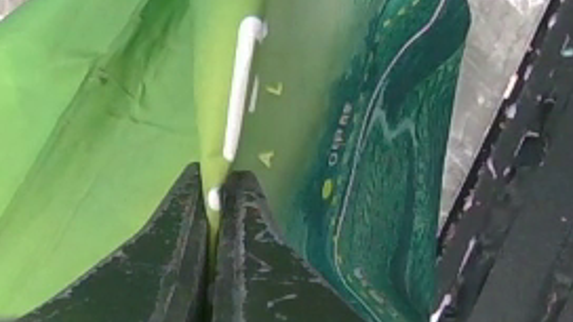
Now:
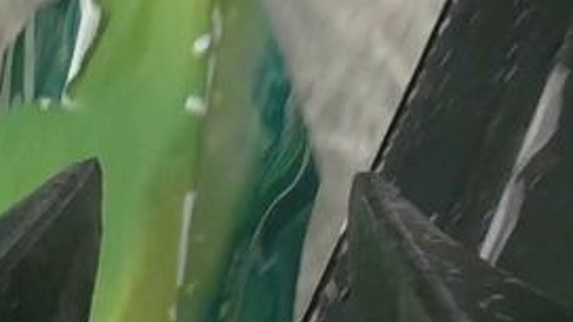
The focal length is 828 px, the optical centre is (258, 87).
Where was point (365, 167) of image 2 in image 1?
[534, 19]
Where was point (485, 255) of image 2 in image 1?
out of view
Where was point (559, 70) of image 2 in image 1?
out of view
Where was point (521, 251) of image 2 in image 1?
out of view
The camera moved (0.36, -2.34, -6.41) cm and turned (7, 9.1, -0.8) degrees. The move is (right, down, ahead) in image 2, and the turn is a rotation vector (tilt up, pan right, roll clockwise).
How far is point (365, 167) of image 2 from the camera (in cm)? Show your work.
In image 1: (534, 19)
Lens distortion: small
Corrected for the turn = (534, 19) rotated by (-7, -9.1, 0.8) degrees = (394, 124)
Disparity in y = 124 - 167 = -43 px
Pixels from centre = 124 - 87 = 37 px
Depth = (focal length * move down - pixels from centre * move ahead) / disparity = (828 * (-2.34) - 37 * (-6.41)) / (-43) = (-1937.52 - (-237.17)) / (-43) = -1700.35 / (-43) = 39.5 cm
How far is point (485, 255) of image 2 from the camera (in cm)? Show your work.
In image 1: out of view, so can't triangulate
Depth ~ 38.9 cm
